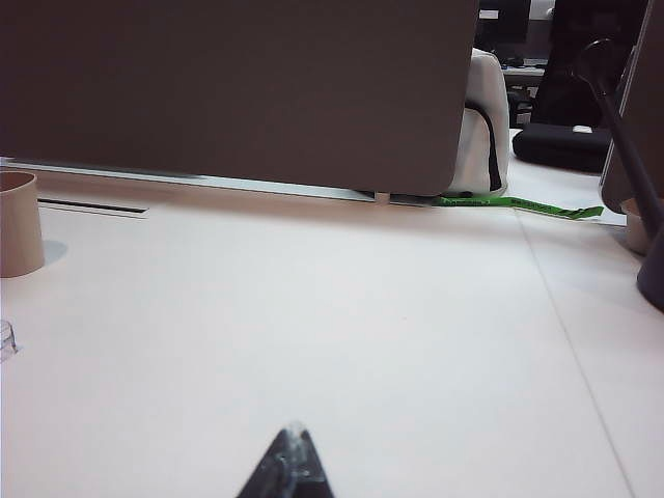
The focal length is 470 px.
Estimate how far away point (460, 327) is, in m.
0.430
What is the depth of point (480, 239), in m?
0.613
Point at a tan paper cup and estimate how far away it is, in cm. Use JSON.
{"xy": [22, 248], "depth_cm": 48.3}
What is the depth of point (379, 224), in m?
0.650
